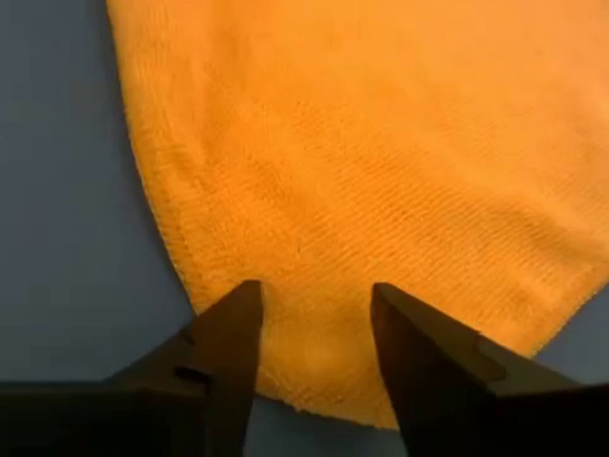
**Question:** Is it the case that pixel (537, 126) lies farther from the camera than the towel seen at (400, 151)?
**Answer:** Yes.

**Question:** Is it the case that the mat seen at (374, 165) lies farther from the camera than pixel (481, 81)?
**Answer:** No.

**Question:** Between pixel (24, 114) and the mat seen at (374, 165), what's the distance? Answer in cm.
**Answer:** About 10.9 cm.

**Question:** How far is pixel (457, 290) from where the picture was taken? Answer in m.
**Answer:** About 0.132 m.

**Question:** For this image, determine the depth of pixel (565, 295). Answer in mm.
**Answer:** About 142 mm.

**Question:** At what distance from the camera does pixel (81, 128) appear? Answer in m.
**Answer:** About 0.115 m.

